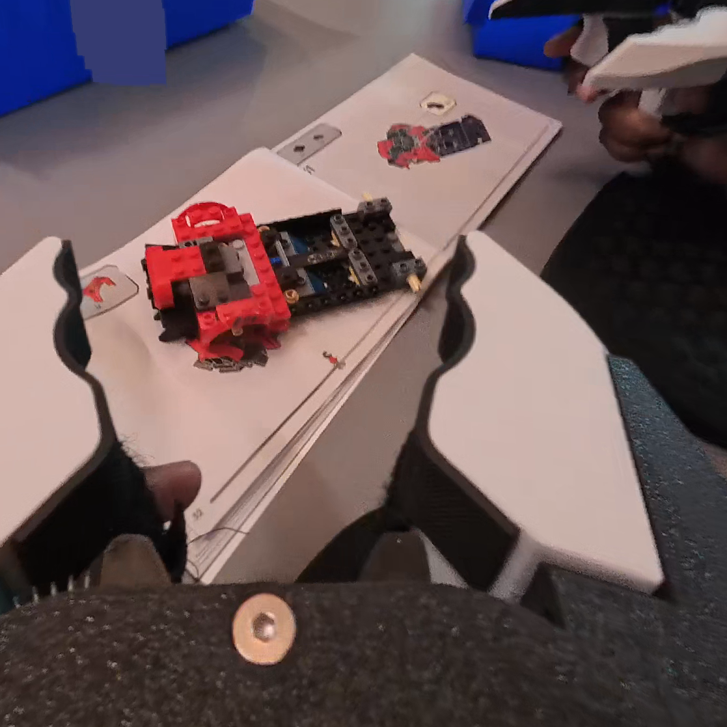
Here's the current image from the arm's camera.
Weighing the part-built lego car at (x=276, y=275) against the open instruction booklet at (x=438, y=194) for camera distance, the nearer is the part-built lego car.
The Euclidean distance from the black chair seat at (x=668, y=315) to the part-built lego car at (x=276, y=275) measures 183mm.
The black chair seat at (x=668, y=315) has a depth from the camera of 275mm.
